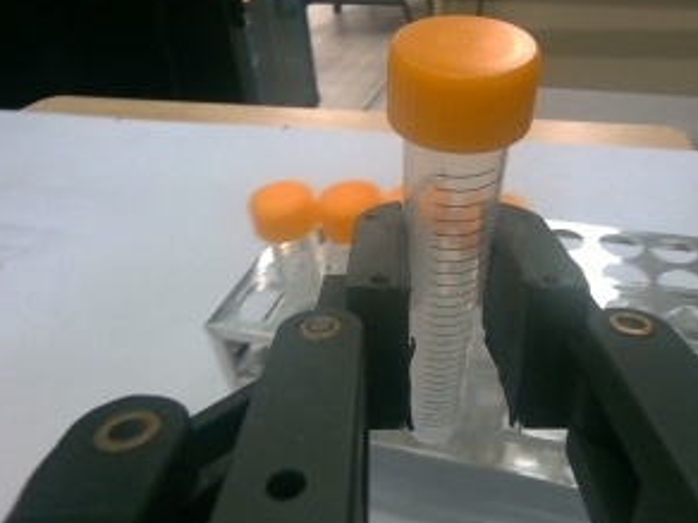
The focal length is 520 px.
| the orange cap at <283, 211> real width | 2.0 cm |
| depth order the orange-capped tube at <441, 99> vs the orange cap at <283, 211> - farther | The orange cap |
